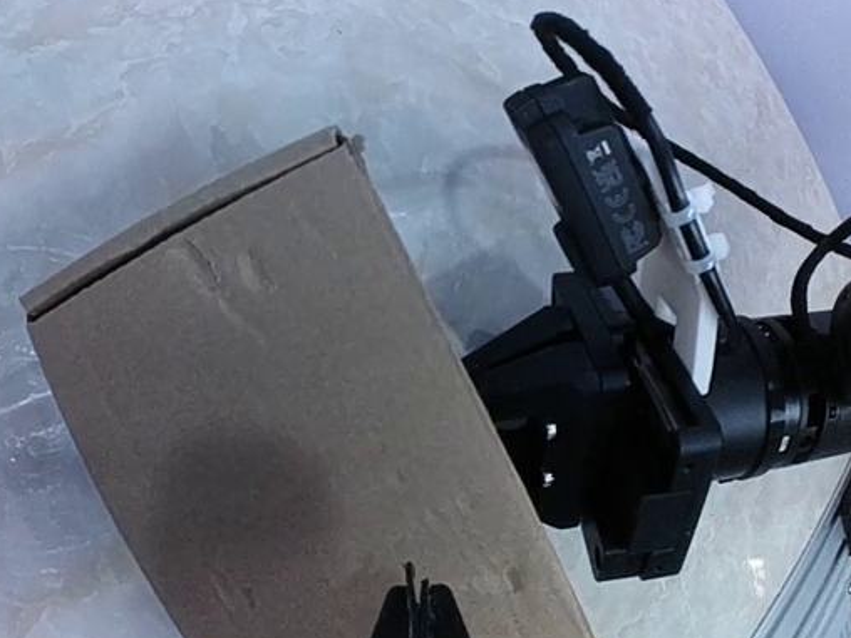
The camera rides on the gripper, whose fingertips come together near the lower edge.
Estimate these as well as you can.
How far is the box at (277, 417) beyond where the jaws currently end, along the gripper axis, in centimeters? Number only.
3.7
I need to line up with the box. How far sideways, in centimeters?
left: 2.9
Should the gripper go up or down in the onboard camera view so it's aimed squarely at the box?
up
